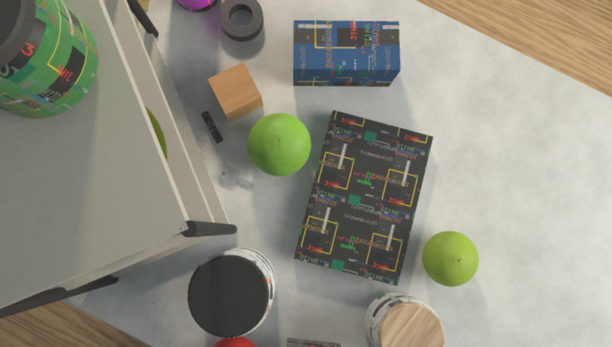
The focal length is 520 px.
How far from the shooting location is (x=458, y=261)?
0.628 metres

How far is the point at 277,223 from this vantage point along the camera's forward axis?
27.15 inches

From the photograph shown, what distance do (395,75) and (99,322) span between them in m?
1.074

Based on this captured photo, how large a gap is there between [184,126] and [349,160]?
0.720ft

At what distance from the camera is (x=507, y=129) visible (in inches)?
28.05

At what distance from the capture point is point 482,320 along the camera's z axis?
2.245 ft

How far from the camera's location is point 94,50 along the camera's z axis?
0.390 meters

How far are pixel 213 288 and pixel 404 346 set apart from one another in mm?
223

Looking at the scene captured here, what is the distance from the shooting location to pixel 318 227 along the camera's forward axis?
0.668 metres

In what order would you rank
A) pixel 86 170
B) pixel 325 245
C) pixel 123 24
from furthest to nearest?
pixel 325 245 > pixel 123 24 > pixel 86 170

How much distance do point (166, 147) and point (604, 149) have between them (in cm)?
57.9

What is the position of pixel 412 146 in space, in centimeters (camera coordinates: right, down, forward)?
(13.9, -3.5, 68.3)

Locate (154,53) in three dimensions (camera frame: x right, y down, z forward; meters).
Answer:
(-0.200, -0.158, 0.690)

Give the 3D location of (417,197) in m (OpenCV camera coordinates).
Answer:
(0.144, 0.031, 0.676)

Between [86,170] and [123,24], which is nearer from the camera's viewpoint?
[86,170]

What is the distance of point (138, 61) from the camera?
54.6cm

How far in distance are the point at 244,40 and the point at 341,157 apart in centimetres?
20.7

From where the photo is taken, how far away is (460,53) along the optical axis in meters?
0.722

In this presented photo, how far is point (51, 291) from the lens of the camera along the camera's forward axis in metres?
0.490

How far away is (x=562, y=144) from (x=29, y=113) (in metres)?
0.643

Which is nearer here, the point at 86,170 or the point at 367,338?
the point at 86,170

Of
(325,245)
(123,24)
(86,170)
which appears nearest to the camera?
(86,170)

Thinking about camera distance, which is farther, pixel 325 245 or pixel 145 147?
pixel 325 245
